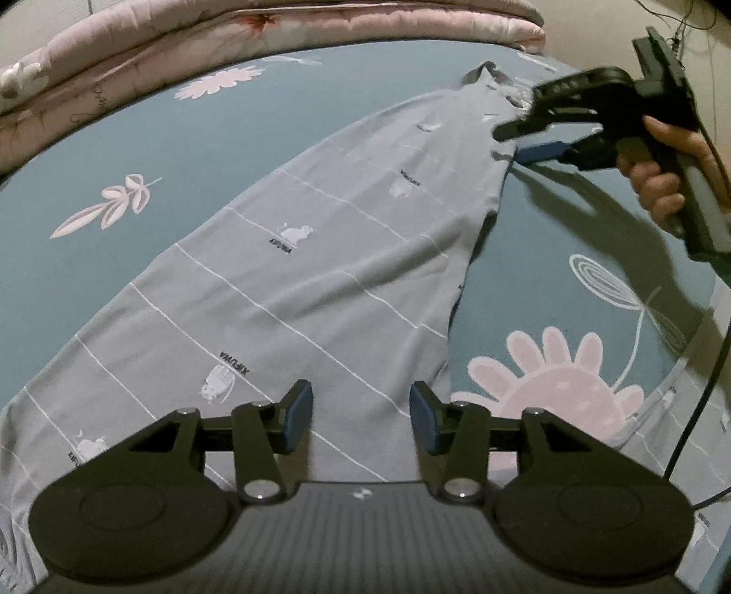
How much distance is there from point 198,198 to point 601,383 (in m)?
0.317

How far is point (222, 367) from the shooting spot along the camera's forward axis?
0.539ft

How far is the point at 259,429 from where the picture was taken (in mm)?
86

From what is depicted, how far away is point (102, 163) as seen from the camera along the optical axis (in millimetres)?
288

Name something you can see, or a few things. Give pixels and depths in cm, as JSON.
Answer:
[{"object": "teal bed", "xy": [137, 137], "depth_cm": 31.6}, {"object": "teal bedsheet", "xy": [192, 151], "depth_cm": 28.5}]

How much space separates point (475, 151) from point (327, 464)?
28.3cm

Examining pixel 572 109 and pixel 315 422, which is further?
pixel 572 109

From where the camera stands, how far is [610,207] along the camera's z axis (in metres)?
0.267

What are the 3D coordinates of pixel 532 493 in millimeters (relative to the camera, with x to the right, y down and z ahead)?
(34, 36, 54)

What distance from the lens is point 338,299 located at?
0.621ft

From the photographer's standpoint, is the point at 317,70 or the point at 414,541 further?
the point at 317,70

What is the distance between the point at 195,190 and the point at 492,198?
24.0 centimetres

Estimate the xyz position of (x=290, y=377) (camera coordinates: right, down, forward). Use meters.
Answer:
(-0.035, 0.034, 0.163)

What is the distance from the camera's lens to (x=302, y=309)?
0.185 meters

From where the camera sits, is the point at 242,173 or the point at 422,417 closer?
the point at 422,417

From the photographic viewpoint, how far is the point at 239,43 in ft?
1.463

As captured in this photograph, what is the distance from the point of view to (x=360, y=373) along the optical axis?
0.166 meters

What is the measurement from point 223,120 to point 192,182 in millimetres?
125
